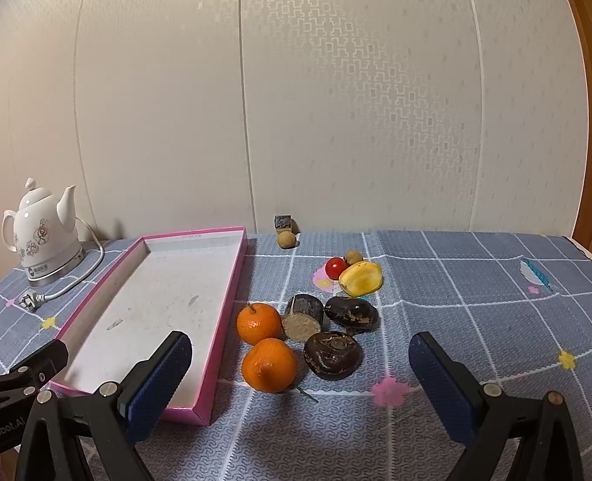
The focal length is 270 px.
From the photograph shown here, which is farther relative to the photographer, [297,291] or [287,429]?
[297,291]

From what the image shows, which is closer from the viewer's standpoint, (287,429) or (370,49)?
(287,429)

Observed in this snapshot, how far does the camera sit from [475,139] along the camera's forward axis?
35.1cm

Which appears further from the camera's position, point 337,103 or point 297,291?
point 337,103

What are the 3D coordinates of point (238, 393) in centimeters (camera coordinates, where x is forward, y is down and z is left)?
(17.8, 11.8, 4.6)

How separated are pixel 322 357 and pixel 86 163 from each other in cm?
59.6

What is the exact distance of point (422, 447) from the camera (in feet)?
0.398

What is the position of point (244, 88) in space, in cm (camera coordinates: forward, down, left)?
(36.4, -24.0, 8.2)

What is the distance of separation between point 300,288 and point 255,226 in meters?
0.193

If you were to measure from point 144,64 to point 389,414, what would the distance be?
1.939ft

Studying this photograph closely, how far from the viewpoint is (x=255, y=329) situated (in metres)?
0.209

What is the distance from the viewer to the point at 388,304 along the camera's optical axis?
264 mm

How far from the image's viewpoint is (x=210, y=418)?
154 mm

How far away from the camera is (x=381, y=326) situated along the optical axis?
237 millimetres

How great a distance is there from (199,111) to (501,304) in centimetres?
51.4

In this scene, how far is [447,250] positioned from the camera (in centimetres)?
36.1

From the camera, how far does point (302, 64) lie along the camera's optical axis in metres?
0.339

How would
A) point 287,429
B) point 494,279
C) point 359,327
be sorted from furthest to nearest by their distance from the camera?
point 494,279
point 359,327
point 287,429

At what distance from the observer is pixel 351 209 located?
0.429m

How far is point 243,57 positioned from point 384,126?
24.7 centimetres

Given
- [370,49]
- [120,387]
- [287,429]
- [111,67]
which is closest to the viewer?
[120,387]

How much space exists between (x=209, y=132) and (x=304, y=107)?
15.9 cm

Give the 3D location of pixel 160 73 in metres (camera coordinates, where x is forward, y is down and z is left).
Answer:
(0.351, -0.295, 0.236)
